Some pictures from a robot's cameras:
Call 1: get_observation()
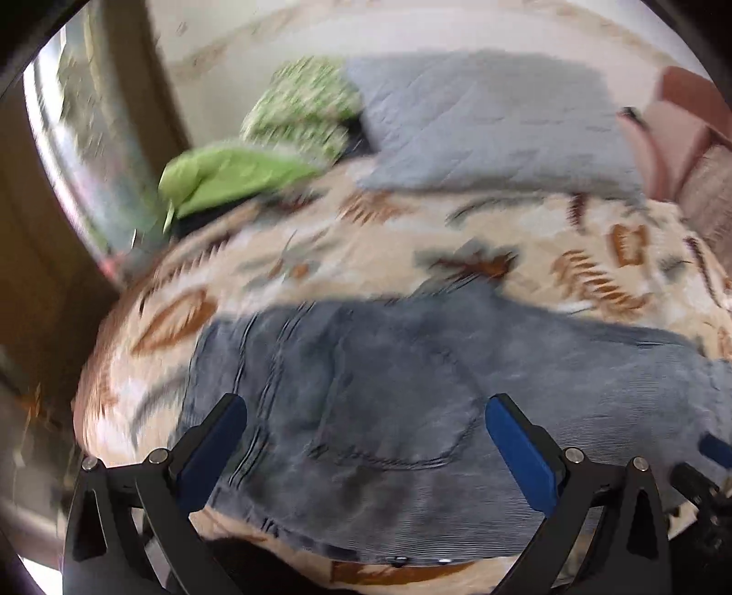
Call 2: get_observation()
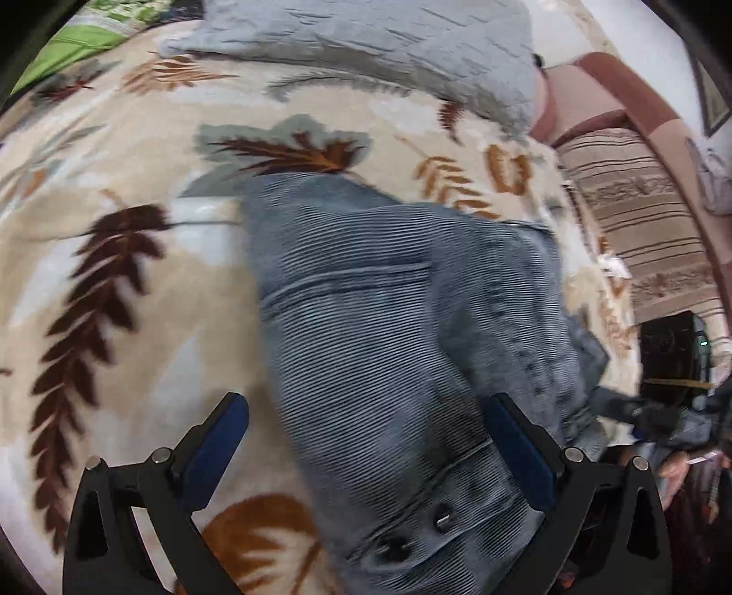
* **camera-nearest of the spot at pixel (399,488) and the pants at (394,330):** spot at pixel (399,488)
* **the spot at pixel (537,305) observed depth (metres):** 0.151
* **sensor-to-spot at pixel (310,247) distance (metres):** 0.099
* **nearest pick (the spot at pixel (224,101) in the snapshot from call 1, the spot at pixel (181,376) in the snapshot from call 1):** spot at pixel (181,376) in the snapshot from call 1
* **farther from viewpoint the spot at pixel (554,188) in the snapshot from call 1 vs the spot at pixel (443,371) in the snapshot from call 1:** spot at pixel (554,188) in the snapshot from call 1
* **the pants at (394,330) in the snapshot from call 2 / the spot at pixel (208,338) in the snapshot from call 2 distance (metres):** 0.081
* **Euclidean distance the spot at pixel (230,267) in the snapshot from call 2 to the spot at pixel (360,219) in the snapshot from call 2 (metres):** 0.069
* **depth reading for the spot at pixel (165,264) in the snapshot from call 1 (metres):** 0.429
